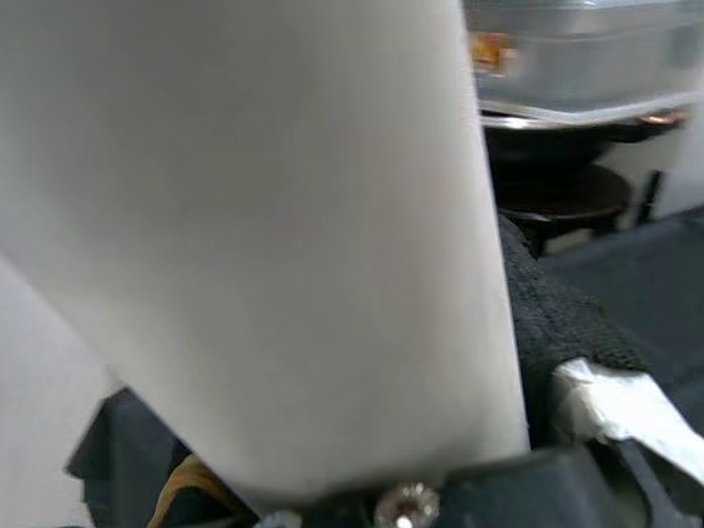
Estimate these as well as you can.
how far is it the leg located at (259, 218) to the spot at pixel (52, 55)
Answer: About 0.022 meters.
How far away does the leg located at (259, 218) sit from the point where this was shot?
Answer: About 0.047 meters.
Are the camera and the spot at pixel (615, 464) separated by more than 0.04 meters? Yes or no?
Answer: Yes.
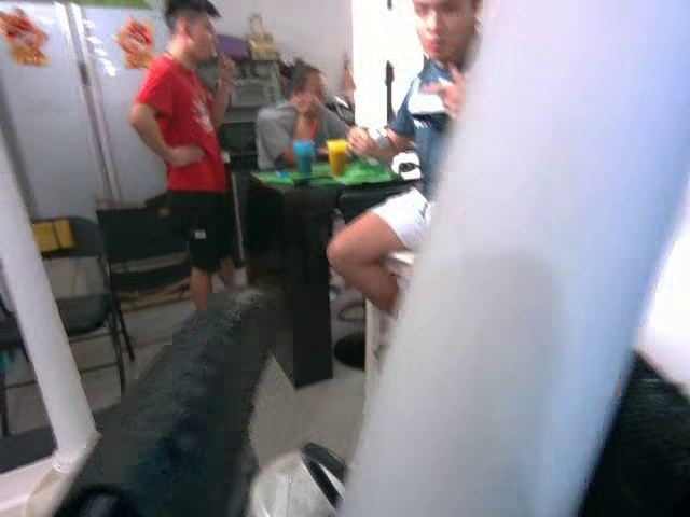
how far is it the spot at pixel (613, 497) to the leg located at (539, 270)
Answer: About 0.038 meters.
How far away does the leg located at (539, 270) sit from the point where this was shot?
Answer: About 0.055 meters.
Are the camera and the spot at pixel (671, 425) separated by more than 0.1 meters? Yes or no?
Answer: No.
